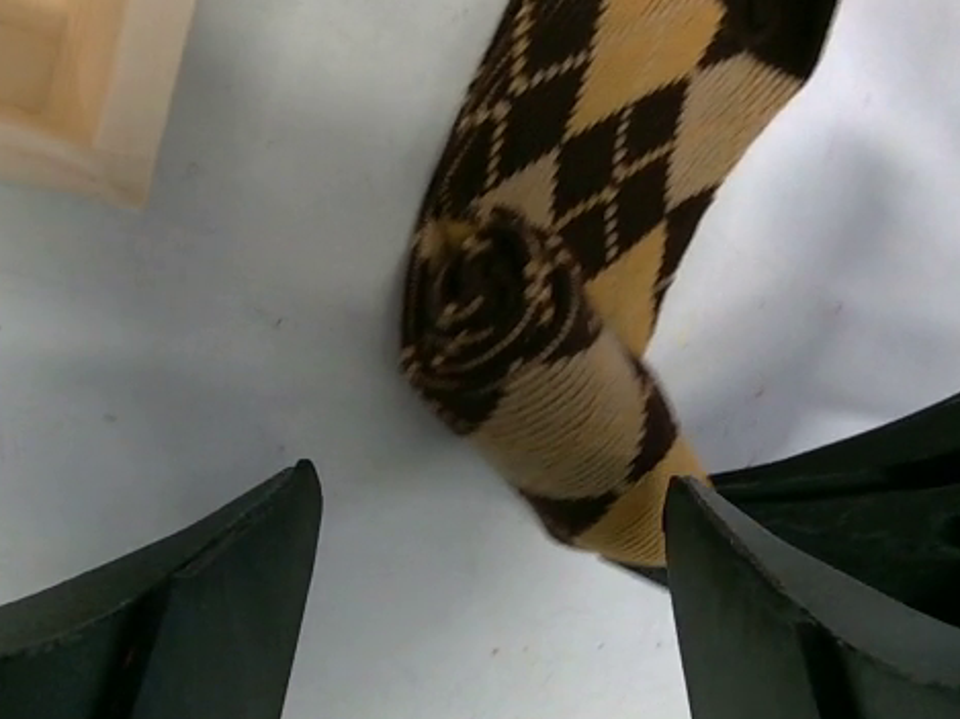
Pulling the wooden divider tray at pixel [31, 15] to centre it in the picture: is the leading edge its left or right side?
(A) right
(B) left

(A) right

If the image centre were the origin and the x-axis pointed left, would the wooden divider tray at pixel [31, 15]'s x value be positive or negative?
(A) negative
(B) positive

(B) positive

